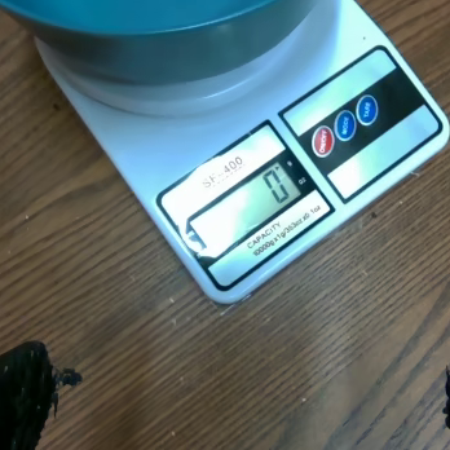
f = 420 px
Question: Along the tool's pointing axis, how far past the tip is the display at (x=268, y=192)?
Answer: The fingertips would draw even with the display at (x=268, y=192) after a forward move of 11.7 cm.

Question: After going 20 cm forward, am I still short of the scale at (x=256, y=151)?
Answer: No

